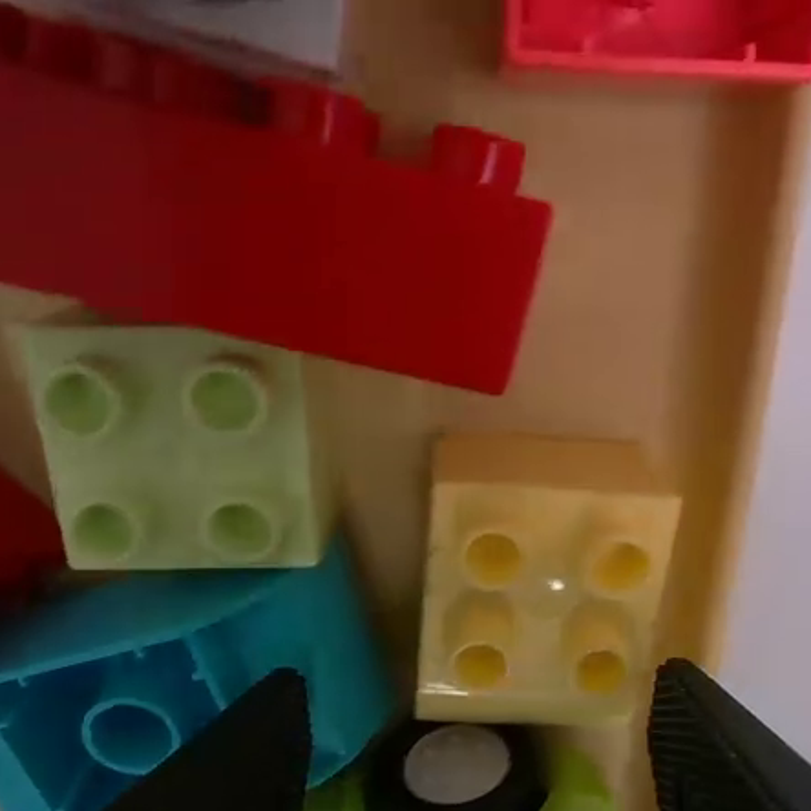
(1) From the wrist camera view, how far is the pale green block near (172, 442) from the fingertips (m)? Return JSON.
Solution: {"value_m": 0.052}
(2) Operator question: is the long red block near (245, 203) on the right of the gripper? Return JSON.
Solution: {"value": false}
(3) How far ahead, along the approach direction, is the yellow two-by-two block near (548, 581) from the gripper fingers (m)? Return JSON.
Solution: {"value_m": 0.007}
